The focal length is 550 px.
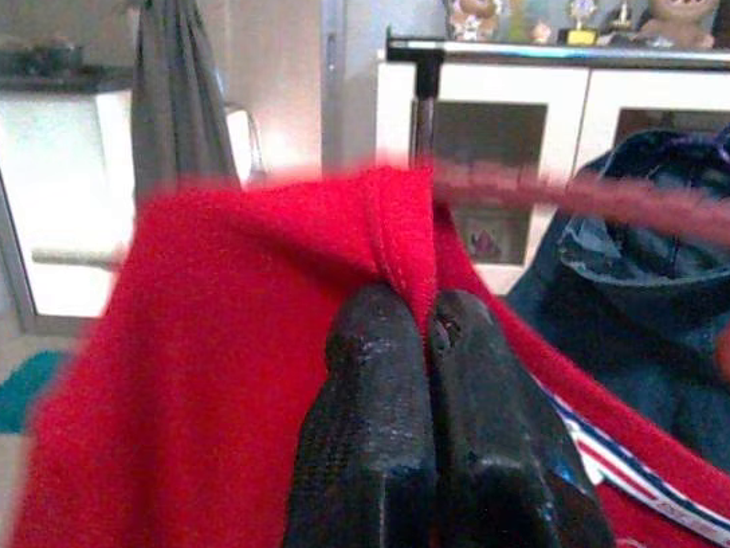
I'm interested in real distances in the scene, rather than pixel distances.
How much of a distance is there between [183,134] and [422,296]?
1179 millimetres

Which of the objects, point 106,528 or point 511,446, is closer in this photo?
point 511,446

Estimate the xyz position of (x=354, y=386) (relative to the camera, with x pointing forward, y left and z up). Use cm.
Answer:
(6.5, 0.1, -1.3)

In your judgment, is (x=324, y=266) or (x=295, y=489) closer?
(x=295, y=489)

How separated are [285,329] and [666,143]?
0.52 m

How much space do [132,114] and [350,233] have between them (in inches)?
47.23

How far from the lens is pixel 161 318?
0.349 ft

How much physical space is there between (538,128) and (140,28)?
804mm

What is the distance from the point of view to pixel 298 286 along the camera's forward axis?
0.342 ft

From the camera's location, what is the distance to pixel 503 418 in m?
0.06

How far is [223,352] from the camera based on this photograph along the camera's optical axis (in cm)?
10.9

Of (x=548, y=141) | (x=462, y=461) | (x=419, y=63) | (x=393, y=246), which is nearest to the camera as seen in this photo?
(x=462, y=461)

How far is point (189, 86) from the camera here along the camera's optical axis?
1119 millimetres

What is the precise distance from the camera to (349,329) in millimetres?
74

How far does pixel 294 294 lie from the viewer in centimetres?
10.5

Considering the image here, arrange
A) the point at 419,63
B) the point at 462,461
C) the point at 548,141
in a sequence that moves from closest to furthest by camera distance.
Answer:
the point at 462,461, the point at 419,63, the point at 548,141

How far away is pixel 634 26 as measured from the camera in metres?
1.07

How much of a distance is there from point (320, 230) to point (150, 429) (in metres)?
0.05

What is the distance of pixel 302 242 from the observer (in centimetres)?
9.7

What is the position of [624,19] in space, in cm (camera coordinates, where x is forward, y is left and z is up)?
(105.7, -51.0, 50.0)

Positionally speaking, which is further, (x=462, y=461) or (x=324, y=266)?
(x=324, y=266)

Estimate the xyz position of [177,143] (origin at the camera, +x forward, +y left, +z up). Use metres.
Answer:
(1.163, 0.395, 0.277)
